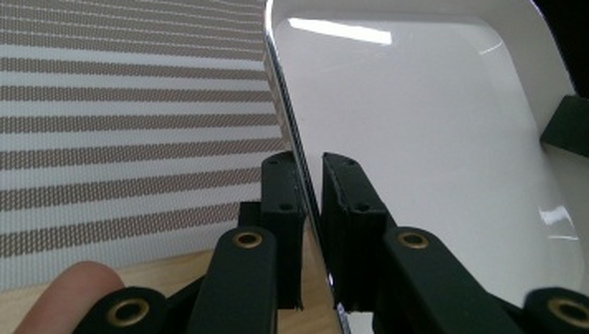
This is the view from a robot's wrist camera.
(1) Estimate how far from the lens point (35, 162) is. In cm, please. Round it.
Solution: about 18 cm
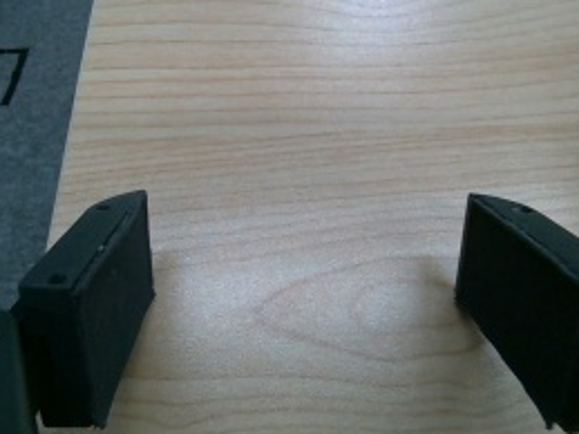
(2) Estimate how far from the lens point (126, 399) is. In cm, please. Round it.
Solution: about 9 cm
